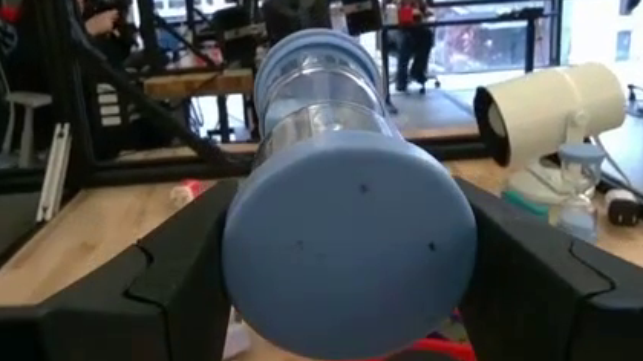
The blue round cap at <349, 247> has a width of 4 cm.
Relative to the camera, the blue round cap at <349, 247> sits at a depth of 8 cm.
